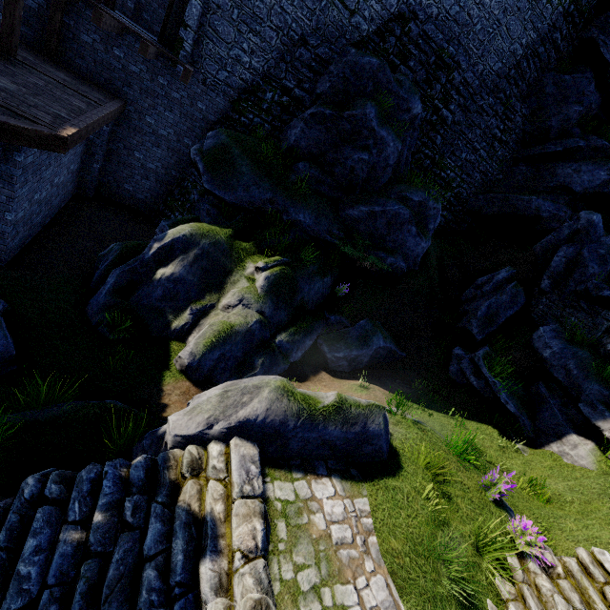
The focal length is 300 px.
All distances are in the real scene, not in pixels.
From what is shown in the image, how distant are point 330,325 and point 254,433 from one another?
21.6 feet

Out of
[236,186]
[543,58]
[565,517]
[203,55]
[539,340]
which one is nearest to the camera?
[565,517]

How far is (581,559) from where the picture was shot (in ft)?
17.1

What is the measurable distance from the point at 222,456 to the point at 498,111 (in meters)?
19.6

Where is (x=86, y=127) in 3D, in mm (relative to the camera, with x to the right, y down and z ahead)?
(-5469, -4444, 7625)

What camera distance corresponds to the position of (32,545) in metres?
3.49

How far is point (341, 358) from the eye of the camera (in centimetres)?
1027

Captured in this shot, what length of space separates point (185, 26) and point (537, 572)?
17.4 m

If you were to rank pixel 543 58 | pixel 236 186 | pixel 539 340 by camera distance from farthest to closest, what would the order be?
pixel 543 58 > pixel 539 340 > pixel 236 186

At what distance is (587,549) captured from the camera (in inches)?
226

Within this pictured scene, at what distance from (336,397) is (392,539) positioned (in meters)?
2.26

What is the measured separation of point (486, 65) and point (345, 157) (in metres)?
9.59

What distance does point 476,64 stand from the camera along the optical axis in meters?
14.1

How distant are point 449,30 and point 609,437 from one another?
16020mm

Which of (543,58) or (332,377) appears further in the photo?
(543,58)

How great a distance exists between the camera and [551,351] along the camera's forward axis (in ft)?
31.8

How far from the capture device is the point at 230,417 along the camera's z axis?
452 cm

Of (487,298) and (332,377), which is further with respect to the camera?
(487,298)

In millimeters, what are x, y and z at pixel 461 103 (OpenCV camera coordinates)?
(7474, -9609, 14539)

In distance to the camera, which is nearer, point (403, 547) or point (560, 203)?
point (403, 547)

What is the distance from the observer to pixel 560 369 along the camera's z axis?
29.5ft

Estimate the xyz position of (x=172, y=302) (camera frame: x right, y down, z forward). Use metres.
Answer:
(-3.69, -0.07, 8.47)

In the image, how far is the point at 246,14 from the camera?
36.7ft
